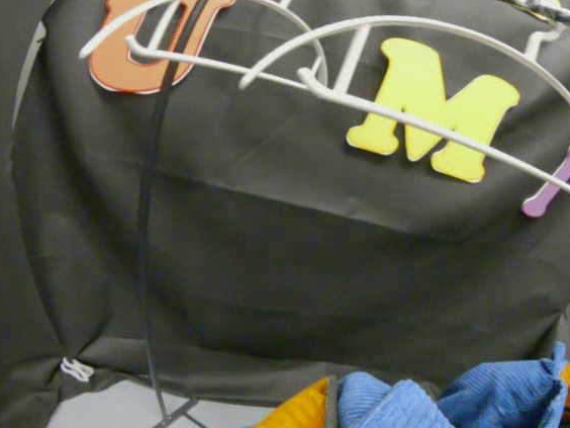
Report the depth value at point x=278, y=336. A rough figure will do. It's about 0.85 meters away.
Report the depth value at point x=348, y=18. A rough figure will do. It's about 0.54 meters away.
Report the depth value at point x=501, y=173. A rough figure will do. It's about 0.63 meters away.
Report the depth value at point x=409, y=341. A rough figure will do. It's about 0.82 meters away.
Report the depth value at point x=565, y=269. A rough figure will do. It's about 0.67 meters away.
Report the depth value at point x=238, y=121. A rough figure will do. It's about 0.64 meters away.
